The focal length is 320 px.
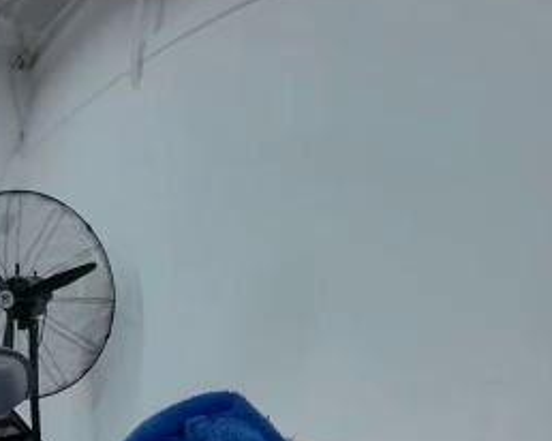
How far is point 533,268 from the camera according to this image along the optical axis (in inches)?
19.82

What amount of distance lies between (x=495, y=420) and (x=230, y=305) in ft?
2.170

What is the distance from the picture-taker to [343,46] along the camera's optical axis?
2.747 feet

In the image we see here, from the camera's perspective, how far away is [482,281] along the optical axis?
545 millimetres

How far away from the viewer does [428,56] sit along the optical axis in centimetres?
71.1

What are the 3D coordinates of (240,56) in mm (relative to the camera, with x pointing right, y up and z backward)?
(-102, 522, -1026)

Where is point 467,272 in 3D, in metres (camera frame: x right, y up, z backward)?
(0.359, -0.081, -0.562)

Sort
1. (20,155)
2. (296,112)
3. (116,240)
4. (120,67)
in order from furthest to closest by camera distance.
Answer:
(20,155) → (120,67) → (116,240) → (296,112)

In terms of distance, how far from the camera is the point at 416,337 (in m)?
0.577

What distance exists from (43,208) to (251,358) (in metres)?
0.854

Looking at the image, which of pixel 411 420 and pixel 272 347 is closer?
pixel 411 420

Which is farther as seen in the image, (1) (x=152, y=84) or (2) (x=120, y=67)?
(2) (x=120, y=67)

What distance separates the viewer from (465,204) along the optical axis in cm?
59.8

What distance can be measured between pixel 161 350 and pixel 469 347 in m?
0.858

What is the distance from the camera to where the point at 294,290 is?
74.2 cm

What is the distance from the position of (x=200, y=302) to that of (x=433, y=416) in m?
0.660

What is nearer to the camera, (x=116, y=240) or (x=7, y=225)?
(x=7, y=225)

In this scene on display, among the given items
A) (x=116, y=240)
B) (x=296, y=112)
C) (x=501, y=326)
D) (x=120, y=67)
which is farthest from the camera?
(x=120, y=67)

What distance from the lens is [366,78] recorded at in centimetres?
77.9

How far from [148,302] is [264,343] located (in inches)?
18.89

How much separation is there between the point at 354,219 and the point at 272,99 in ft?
1.395

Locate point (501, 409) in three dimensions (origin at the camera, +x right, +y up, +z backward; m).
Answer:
(0.421, -0.310, -0.456)

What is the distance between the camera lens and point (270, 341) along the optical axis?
73.9 cm
